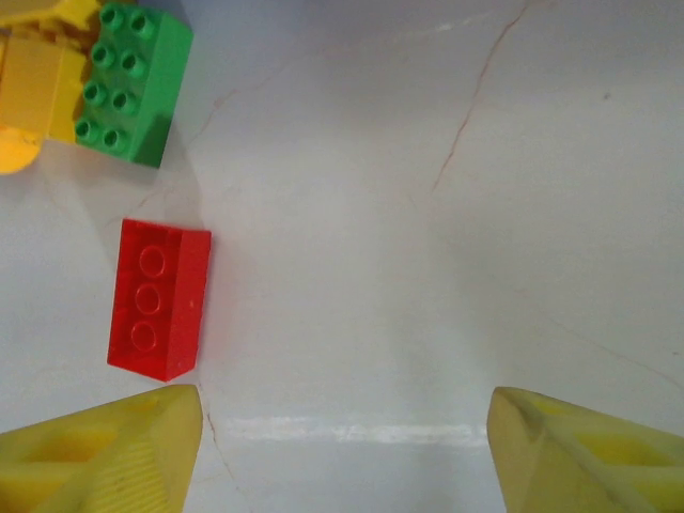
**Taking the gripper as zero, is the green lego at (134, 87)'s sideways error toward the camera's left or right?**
left

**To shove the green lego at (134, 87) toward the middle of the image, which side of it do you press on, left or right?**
left

